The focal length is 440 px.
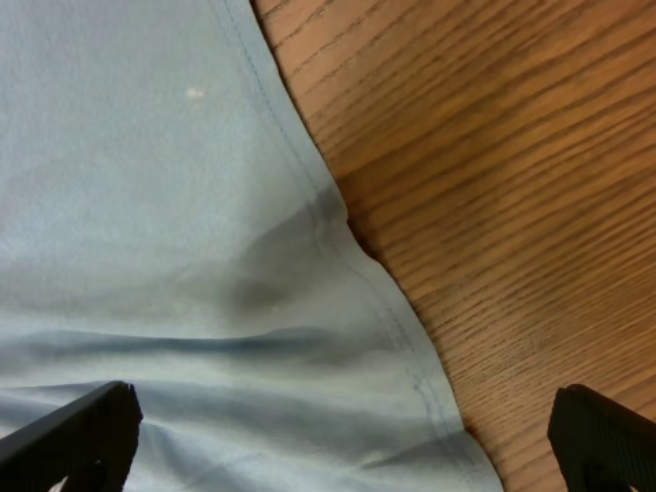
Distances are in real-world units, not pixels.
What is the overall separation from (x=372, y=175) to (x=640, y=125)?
0.112 m

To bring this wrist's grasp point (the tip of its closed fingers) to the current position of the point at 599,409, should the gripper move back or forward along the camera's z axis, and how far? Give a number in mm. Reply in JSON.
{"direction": "back", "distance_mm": 18}

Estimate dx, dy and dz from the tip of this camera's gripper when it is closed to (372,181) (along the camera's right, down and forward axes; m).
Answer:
(0.016, -0.062, 0.096)

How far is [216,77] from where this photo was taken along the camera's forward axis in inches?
7.15

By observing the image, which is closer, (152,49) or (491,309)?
(152,49)

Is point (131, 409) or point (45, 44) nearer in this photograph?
point (131, 409)

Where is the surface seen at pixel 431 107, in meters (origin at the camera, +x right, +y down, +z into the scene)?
(0.042, -0.057, 0.180)

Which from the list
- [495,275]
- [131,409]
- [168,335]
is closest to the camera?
[131,409]

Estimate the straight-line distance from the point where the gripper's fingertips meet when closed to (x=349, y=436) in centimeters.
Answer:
15.2

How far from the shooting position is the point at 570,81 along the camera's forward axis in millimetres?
173

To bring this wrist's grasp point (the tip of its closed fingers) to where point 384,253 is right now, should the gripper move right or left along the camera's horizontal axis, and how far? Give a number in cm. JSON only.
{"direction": "right", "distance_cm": 2.2}

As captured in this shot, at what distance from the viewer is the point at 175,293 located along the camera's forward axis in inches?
8.36

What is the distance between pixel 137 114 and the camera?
0.617ft

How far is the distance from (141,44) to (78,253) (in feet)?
0.324

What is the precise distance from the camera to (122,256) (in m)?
0.209

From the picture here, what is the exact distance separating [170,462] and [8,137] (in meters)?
0.180

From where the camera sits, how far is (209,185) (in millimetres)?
196

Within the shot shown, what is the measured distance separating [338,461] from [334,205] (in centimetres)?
13.9

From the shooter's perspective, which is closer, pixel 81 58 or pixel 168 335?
pixel 81 58

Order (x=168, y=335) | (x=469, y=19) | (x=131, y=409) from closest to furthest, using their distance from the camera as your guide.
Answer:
(x=131, y=409) → (x=469, y=19) → (x=168, y=335)

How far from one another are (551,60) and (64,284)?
23.7 centimetres

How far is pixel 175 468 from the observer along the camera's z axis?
245mm

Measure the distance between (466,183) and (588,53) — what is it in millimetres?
68

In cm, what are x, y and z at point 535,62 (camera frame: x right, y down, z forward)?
(8.2, -7.3, 17.2)

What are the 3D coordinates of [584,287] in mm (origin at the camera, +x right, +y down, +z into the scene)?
(118, 19, 199)

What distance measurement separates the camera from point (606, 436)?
2.91 inches

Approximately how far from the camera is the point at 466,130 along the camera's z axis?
7.14 inches
